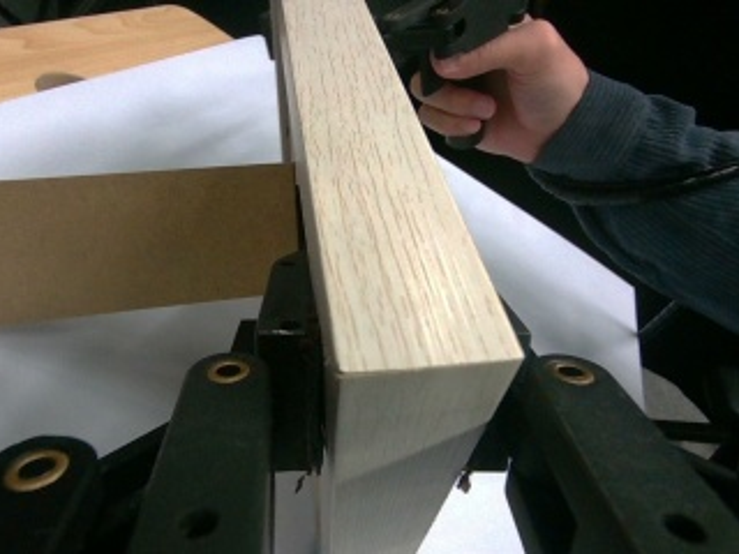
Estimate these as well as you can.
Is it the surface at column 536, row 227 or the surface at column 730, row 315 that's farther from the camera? The surface at column 536, row 227.
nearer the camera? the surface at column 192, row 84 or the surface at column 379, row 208 The surface at column 379, row 208.
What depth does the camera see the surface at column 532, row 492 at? 7.5 cm.
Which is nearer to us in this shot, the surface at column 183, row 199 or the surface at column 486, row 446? The surface at column 486, row 446.
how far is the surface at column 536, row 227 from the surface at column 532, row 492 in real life 51.3 cm.
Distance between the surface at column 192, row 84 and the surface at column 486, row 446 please 42.6 cm.
